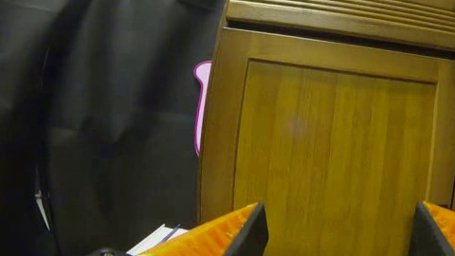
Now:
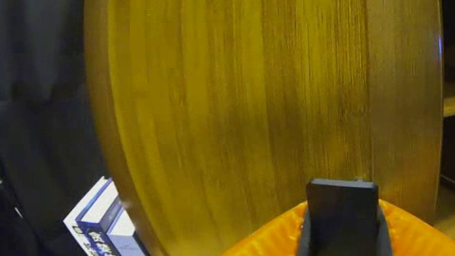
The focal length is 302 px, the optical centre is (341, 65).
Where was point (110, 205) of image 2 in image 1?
hidden
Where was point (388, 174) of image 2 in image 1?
out of view
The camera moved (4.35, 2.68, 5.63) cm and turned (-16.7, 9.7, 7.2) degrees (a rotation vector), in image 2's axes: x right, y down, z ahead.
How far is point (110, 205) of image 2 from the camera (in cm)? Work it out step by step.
Same point in image 1: hidden, so can't triangulate
Estimated depth ~ 25.1 cm
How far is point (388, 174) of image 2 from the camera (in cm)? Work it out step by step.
Same point in image 1: out of view, so can't triangulate
Estimated depth ~ 14.2 cm
